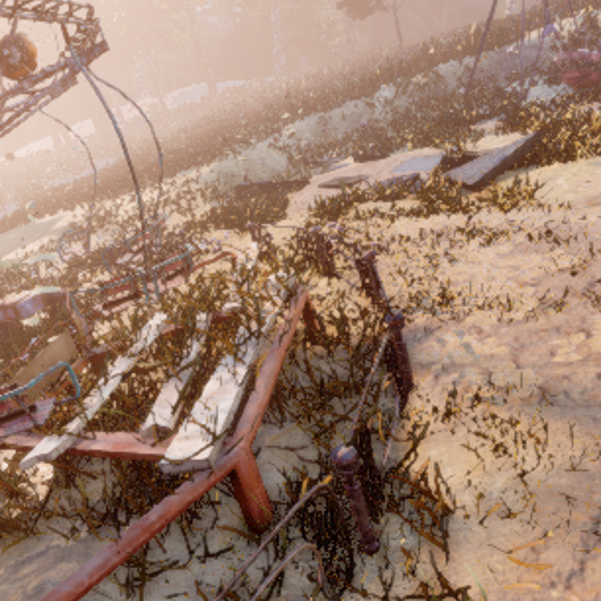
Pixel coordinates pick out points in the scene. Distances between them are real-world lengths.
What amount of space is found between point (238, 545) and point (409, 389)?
7.20 ft

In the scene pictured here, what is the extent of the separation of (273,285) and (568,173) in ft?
23.6

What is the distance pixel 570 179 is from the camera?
11843 millimetres

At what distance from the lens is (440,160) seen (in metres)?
15.4

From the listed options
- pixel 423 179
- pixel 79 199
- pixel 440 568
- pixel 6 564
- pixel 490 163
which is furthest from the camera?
pixel 79 199

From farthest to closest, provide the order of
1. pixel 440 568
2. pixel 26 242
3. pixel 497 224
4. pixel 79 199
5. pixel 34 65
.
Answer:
pixel 79 199, pixel 26 242, pixel 497 224, pixel 34 65, pixel 440 568

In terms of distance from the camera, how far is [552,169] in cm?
1273

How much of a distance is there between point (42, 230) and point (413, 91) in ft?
51.9

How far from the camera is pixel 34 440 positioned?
17.2 feet

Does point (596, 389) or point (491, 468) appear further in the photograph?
point (596, 389)

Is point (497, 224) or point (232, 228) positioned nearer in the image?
point (497, 224)

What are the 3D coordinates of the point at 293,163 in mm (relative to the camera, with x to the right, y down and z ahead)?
(-447, -4427, 21775)

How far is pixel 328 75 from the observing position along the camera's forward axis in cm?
4994

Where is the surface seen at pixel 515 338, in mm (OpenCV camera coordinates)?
(1892, 395, 6266)

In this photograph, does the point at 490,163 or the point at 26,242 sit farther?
the point at 26,242

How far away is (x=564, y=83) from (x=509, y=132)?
3.80 meters

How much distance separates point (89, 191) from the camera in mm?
27156

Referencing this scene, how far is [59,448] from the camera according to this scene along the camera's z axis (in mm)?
4872

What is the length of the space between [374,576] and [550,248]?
524cm

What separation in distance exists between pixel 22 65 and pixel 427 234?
612 centimetres

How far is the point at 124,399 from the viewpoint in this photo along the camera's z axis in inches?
255

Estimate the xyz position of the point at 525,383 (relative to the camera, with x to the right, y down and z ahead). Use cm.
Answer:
(173, 71, 544)

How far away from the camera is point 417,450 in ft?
16.4
